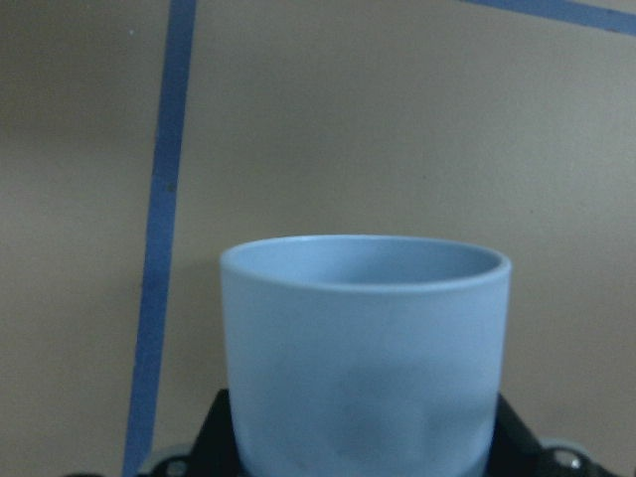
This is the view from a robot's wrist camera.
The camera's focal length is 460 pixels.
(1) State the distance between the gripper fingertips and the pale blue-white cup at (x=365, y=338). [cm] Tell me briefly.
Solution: Approximately 4.2 centimeters.
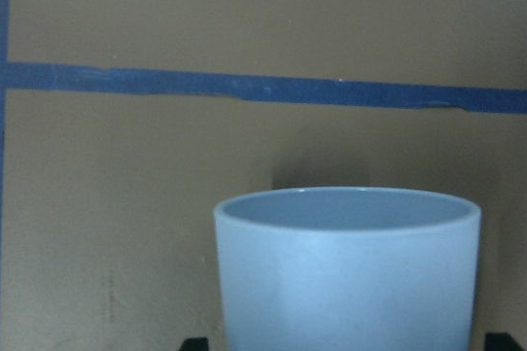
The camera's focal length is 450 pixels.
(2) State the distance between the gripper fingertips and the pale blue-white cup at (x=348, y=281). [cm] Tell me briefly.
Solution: Approximately 6.6 centimeters.
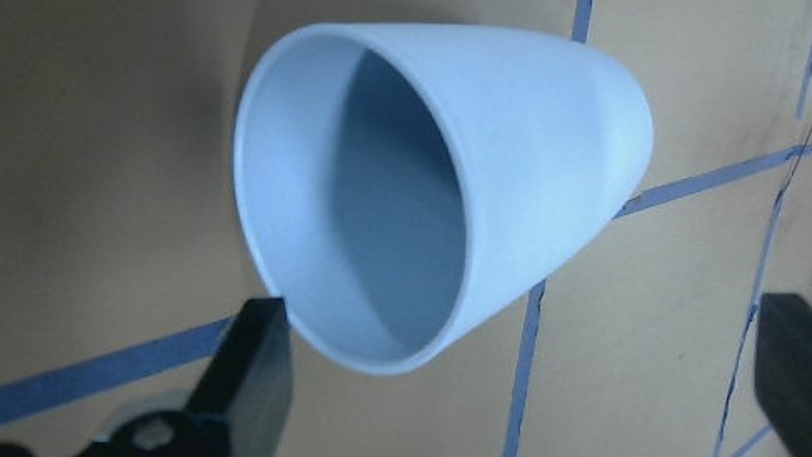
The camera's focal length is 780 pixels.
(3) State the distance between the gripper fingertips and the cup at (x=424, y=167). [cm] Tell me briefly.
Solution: Approximately 8.8 centimeters.
